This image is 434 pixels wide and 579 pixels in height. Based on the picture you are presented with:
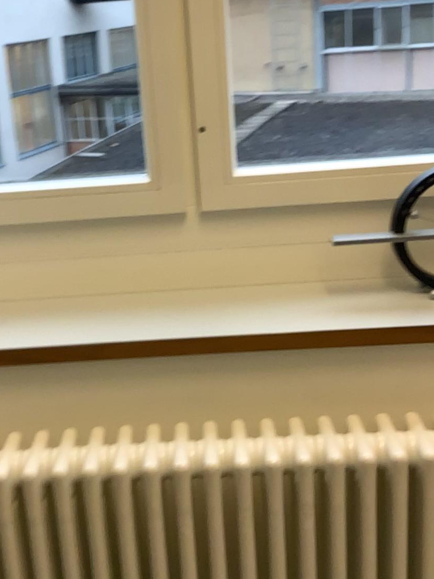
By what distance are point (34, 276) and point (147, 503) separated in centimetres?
48

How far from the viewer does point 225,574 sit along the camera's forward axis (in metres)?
1.52

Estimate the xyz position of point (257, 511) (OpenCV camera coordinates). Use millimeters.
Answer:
(63, 353, 1384)

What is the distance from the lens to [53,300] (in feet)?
5.05

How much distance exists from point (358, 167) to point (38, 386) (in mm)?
681

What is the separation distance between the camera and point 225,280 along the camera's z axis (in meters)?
1.56

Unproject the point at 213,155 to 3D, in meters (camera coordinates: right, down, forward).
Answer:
(0.00, -0.24, 1.47)

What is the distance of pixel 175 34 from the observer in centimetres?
139

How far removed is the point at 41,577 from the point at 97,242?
58cm

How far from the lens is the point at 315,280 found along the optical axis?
156 centimetres

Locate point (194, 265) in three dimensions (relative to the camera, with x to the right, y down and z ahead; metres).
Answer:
(-0.04, -0.05, 1.55)

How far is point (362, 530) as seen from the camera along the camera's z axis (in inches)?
54.1

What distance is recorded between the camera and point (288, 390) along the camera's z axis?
1431 millimetres

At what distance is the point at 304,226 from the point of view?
1547 mm

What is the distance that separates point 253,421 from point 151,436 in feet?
0.55

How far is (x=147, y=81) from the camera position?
1.41 m
